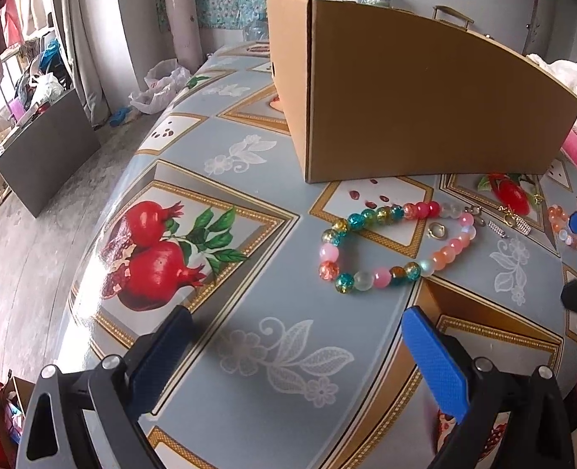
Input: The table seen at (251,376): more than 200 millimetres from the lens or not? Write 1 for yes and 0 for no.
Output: 0
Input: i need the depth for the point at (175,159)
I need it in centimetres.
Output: 18.2
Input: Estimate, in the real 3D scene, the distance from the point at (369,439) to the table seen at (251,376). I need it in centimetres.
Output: 5.7
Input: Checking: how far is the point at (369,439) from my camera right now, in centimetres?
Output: 7.6
